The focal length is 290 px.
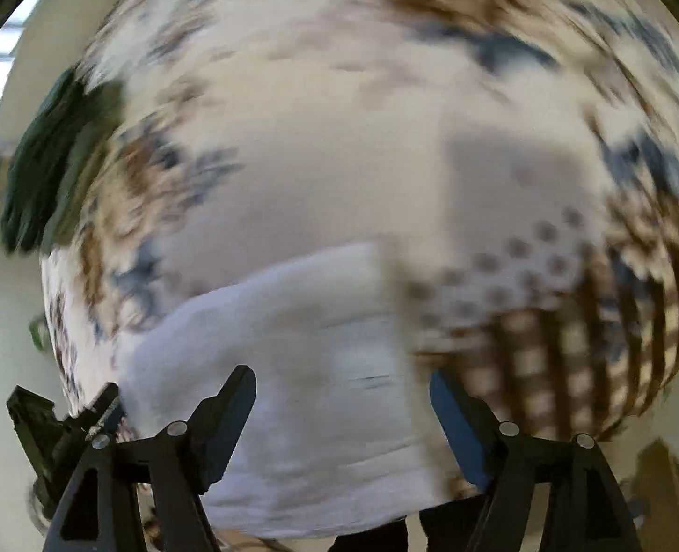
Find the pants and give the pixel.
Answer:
(297, 351)

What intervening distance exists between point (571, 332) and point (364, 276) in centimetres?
14.9

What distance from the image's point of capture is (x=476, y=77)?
0.154 m

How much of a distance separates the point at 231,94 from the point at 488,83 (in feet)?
0.791

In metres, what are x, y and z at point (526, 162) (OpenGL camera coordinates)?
(0.121, 0.077, -0.147)

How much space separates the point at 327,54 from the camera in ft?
0.651

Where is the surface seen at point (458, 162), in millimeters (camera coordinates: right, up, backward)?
(78, 76, -166)

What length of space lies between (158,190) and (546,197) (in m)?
0.387

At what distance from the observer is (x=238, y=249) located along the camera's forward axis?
0.239 m

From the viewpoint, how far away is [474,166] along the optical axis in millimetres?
162

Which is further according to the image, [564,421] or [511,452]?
[564,421]

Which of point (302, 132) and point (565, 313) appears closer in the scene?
point (565, 313)

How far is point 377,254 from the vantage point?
19.2cm

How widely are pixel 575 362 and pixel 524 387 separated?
42 mm

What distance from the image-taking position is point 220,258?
0.813 ft

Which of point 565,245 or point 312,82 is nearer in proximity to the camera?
point 565,245

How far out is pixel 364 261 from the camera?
19.4cm

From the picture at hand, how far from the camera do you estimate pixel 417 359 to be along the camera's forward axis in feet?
0.594
